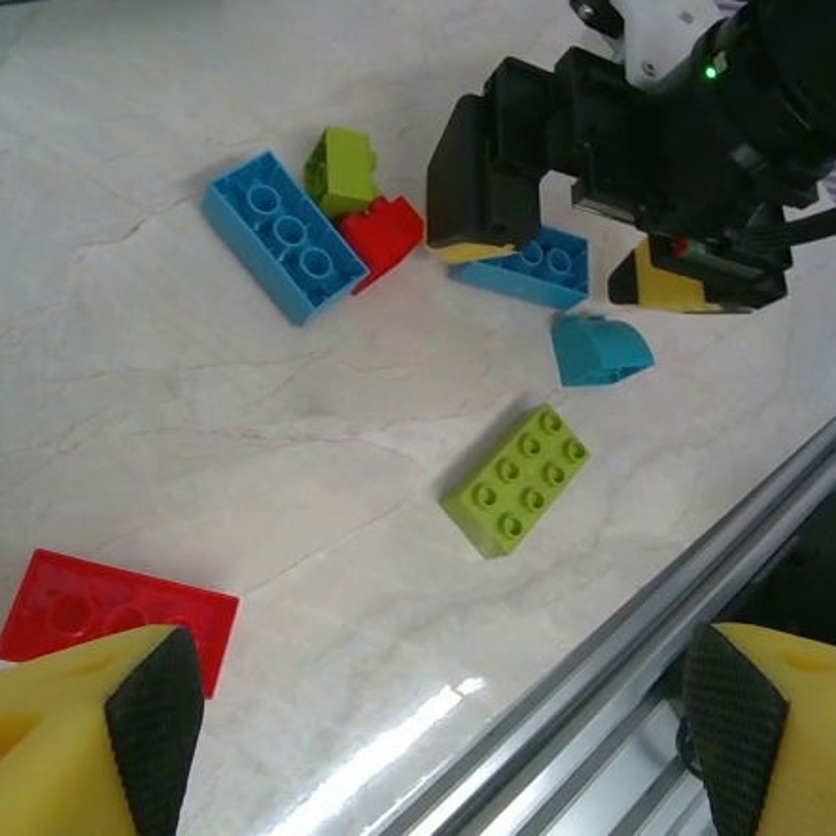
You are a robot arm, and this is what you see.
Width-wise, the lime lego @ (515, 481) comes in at 3.3 cm.
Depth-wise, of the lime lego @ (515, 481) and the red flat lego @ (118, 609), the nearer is the red flat lego.
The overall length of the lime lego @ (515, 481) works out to 6.7 cm.
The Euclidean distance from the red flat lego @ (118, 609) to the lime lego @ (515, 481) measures 15.4 cm.
